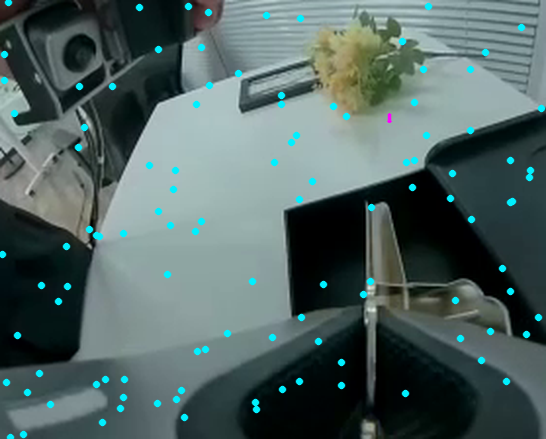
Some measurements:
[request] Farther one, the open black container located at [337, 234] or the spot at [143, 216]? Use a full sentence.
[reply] Of the two, the open black container located at [337, 234] and the spot at [143, 216], the farther is the spot at [143, 216].
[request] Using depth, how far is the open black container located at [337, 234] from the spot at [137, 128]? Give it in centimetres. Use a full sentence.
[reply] A straight line from the open black container located at [337, 234] to the spot at [137, 128] would be 108.8 centimeters long.
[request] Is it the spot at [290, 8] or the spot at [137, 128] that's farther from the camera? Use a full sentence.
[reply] Between the spot at [290, 8] and the spot at [137, 128], the greater distance from the camera belongs to the spot at [137, 128].
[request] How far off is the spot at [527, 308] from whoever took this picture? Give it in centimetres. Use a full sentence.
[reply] The camera is separated from the spot at [527, 308] by 11.3 centimeters.
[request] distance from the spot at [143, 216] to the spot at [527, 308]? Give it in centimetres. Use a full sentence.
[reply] distance from the spot at [143, 216] to the spot at [527, 308] is roughly 38.7 centimeters
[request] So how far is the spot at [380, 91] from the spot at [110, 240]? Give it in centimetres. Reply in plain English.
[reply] Straight-line distance, the spot at [380, 91] to the spot at [110, 240]: 39.5 centimeters.
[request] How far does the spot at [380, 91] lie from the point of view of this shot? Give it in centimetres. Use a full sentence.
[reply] The spot at [380, 91] sits 35.8 centimeters from the camera.
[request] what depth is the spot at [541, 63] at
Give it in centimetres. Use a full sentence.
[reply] Seen from the camera, the spot at [541, 63] lies at a depth of 40.0 centimeters.
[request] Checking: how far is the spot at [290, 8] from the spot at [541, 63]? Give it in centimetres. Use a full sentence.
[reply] The vector from the spot at [290, 8] to the spot at [541, 63] has a length of 69.3 centimeters.
